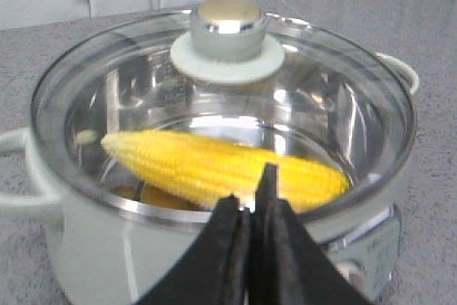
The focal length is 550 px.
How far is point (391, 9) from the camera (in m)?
0.83
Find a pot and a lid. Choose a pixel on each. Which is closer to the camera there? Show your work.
Pot: pixel (227, 69), depth ≈ 31.9 cm
Lid: pixel (311, 114), depth ≈ 44.2 cm
Compare the depths: 31.9 < 44.2
Closer: pot
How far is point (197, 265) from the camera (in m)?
0.09
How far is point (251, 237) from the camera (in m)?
0.12
